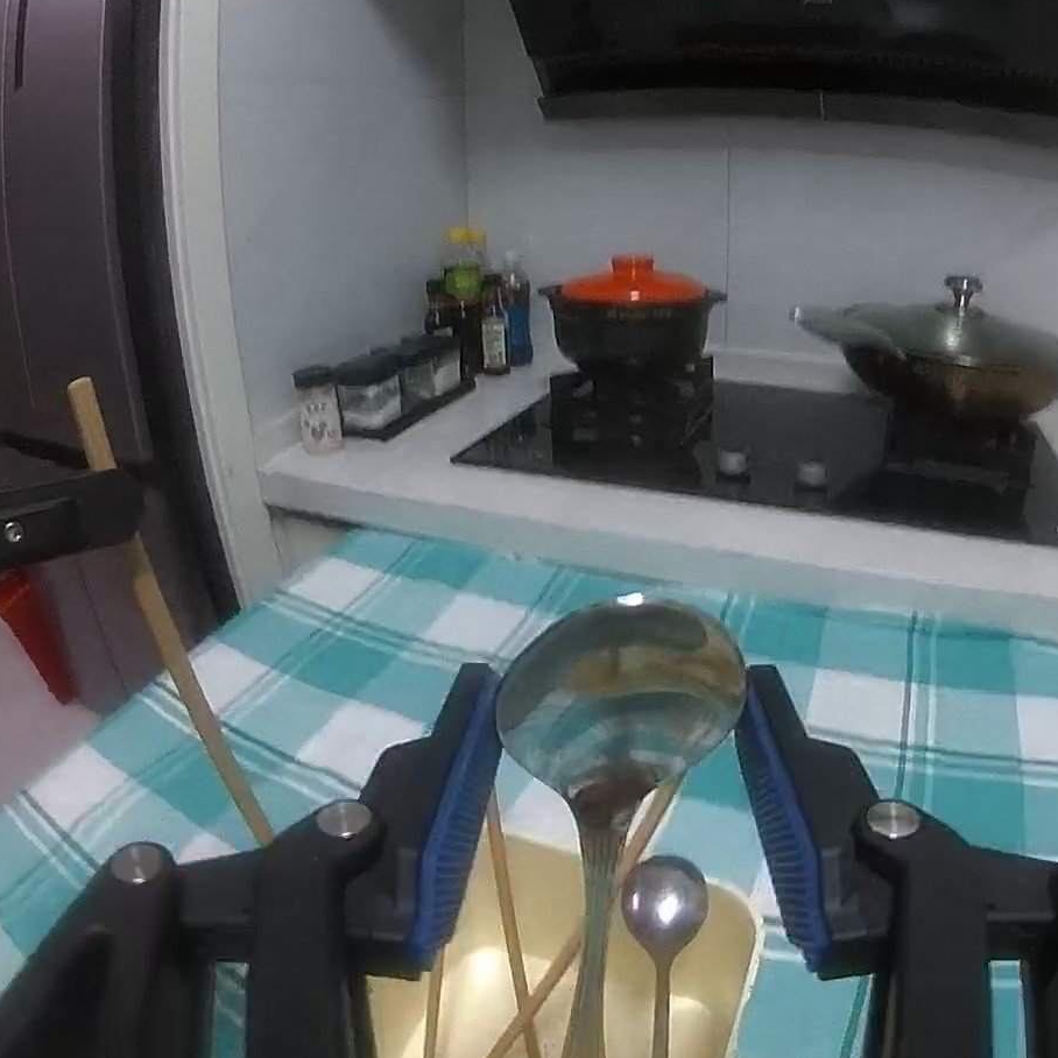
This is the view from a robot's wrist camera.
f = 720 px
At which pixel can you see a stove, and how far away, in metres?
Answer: column 777, row 444, 0.873 meters
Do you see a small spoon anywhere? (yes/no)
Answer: Yes.
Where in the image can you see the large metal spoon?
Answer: column 620, row 699
